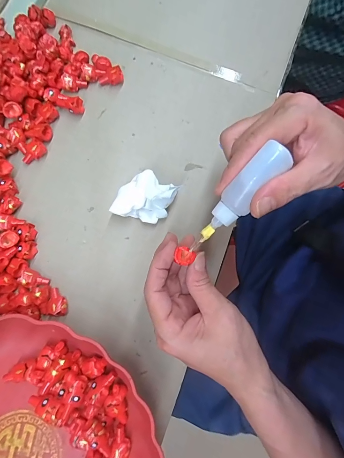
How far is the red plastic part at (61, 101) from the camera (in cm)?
29.0
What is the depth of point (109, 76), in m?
0.292
